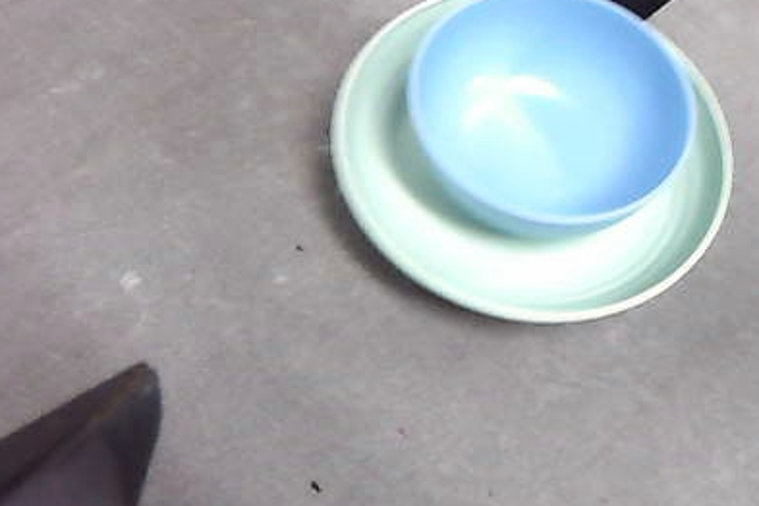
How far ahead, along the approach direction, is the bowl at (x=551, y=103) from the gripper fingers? 402 mm
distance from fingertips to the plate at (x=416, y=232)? 319 mm
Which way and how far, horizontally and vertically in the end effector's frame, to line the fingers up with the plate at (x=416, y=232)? left by 37 mm; down by 111 mm
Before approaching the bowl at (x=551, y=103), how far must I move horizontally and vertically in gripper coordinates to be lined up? right by 37 mm; down by 73 mm
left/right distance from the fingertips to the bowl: right by 37 mm
